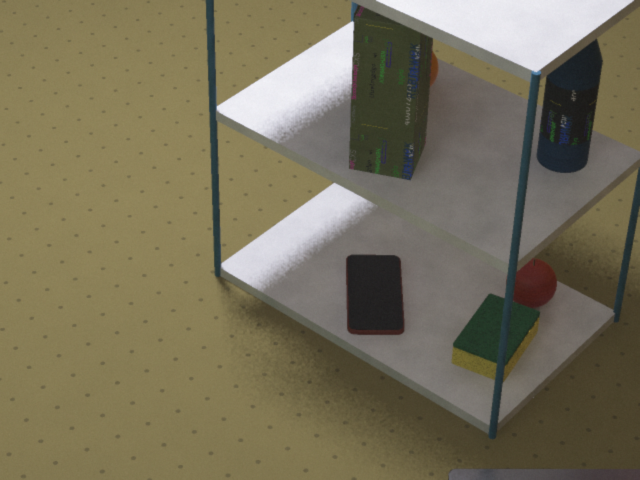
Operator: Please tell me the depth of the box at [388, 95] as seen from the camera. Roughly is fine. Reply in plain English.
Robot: I'd estimate 1.8 m.
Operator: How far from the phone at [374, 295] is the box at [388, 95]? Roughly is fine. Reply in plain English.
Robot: They're about 0.4 m apart.
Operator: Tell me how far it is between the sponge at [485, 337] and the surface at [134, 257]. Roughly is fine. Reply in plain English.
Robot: Roughly 0.5 m in a straight line.
